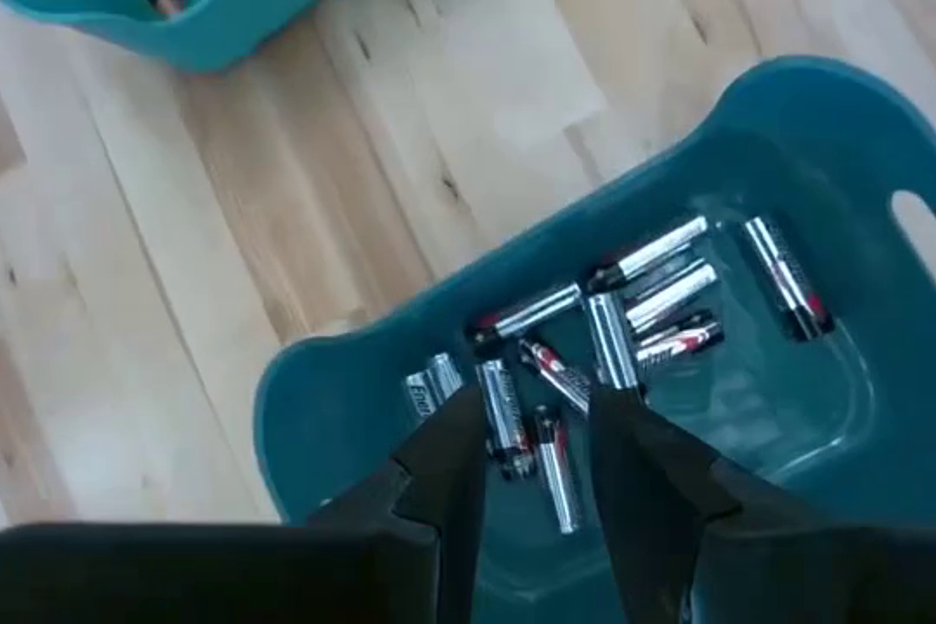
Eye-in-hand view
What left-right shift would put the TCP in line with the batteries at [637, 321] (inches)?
Right 1.9 inches
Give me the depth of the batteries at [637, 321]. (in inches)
About 8.4 inches
